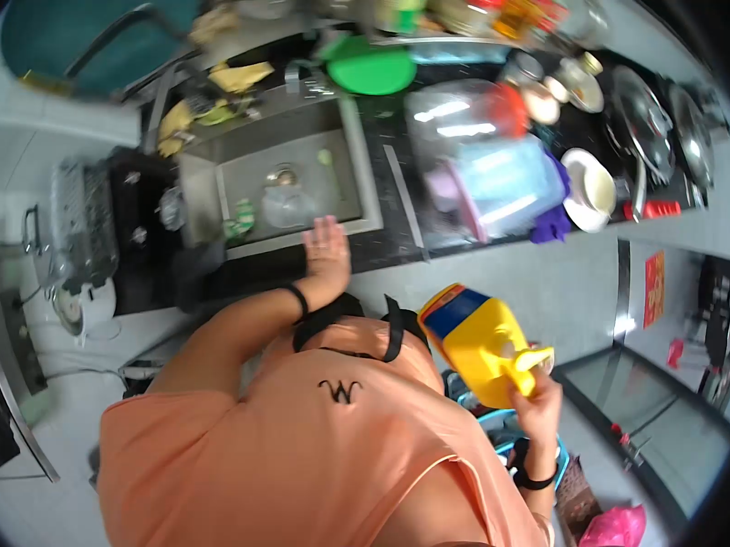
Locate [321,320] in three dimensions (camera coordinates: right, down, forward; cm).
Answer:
(-7.4, 8.3, 47.8)

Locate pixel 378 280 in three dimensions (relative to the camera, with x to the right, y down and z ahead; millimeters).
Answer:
(71, 36, 1525)

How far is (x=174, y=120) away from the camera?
1.801 feet

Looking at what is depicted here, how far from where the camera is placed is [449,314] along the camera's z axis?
18.82 inches

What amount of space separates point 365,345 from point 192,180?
0.633 m

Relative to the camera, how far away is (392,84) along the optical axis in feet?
1.533

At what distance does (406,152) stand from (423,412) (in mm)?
517

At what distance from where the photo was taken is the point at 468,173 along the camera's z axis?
1.704 ft

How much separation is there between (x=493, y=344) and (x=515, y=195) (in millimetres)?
331

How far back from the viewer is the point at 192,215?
2.128 ft

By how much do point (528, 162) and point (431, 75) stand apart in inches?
11.31

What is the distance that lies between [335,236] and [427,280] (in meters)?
0.878

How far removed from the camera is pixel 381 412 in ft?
0.656

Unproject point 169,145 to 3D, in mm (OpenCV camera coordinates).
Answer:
(-517, -349, 556)

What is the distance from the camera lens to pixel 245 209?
2.454 ft

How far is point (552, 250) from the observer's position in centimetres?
134.7

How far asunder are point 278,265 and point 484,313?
1.464 feet

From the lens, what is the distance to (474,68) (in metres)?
0.528
